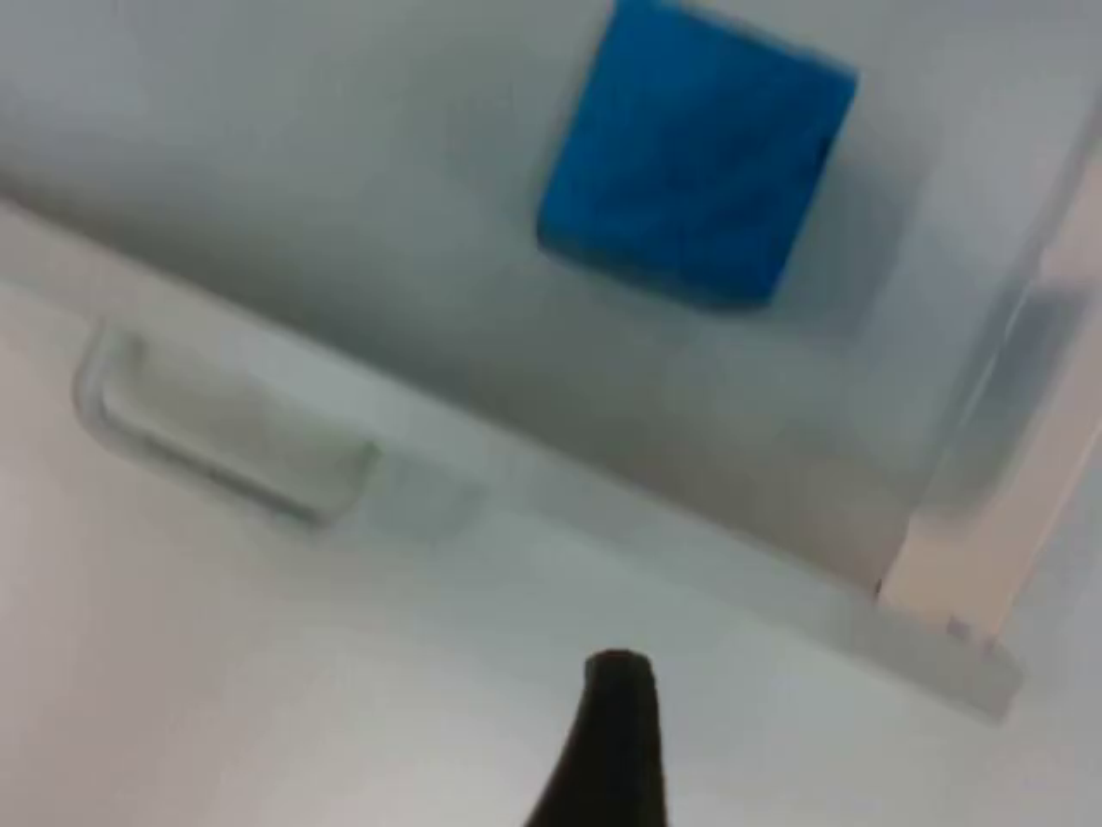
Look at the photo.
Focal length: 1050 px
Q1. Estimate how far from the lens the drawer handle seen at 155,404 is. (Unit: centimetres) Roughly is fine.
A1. approximately 25 cm

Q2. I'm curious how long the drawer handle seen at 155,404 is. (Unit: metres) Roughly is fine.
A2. approximately 0.07 m

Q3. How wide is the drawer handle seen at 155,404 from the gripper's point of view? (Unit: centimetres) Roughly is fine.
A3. approximately 3 cm

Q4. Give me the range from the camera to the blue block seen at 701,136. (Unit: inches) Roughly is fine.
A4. approximately 9 in

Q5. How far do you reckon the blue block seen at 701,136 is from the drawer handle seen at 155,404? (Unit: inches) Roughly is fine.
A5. approximately 6 in

